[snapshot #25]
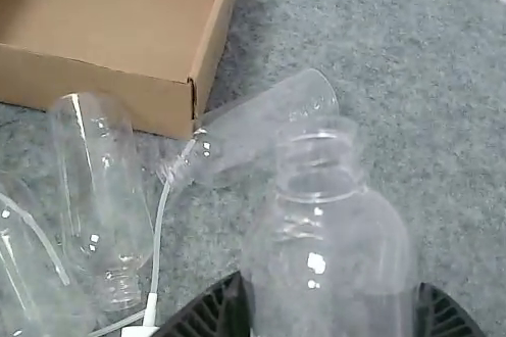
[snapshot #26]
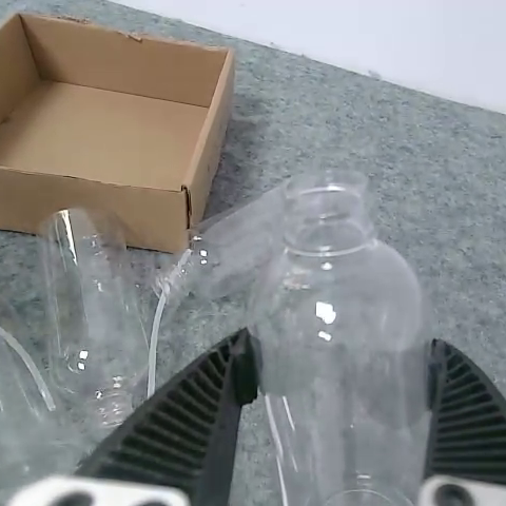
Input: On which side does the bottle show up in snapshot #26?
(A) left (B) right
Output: (A) left
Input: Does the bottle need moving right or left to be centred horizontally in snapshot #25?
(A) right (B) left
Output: (A) right
